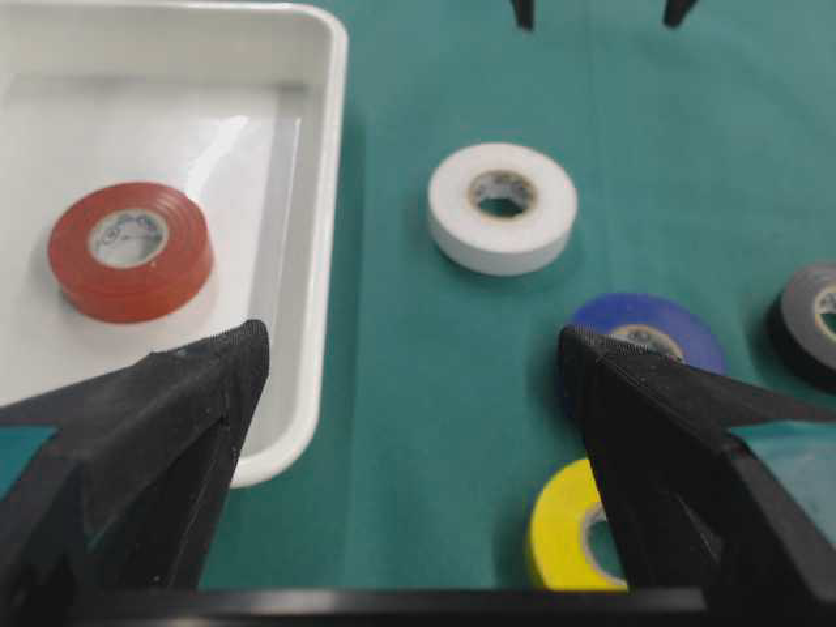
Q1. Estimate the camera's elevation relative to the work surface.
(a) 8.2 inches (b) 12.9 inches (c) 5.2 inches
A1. b

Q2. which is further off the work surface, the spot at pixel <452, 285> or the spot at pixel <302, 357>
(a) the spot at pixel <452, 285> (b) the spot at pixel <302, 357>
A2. b

